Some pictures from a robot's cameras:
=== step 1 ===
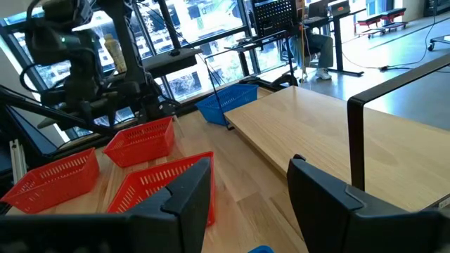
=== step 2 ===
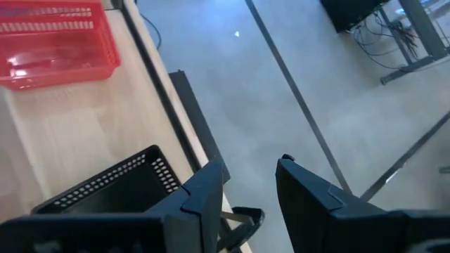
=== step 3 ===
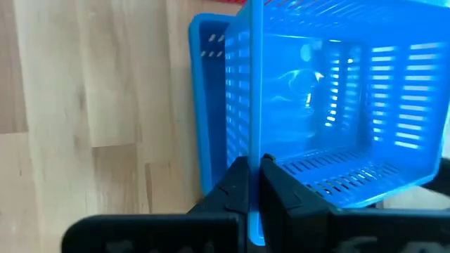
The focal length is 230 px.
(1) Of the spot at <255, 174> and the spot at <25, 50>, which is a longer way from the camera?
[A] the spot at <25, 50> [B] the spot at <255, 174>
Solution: A
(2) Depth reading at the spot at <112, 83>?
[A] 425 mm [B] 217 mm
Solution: B
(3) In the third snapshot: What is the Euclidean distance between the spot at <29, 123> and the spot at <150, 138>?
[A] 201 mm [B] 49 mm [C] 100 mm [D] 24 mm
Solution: C
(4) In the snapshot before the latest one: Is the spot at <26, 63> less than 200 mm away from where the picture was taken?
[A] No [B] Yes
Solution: A
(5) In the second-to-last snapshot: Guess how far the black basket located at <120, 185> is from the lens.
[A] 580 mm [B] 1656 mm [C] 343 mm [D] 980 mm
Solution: C
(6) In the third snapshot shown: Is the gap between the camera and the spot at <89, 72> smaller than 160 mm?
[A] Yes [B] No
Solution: B
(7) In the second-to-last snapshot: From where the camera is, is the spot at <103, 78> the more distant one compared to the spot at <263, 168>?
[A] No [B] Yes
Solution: A
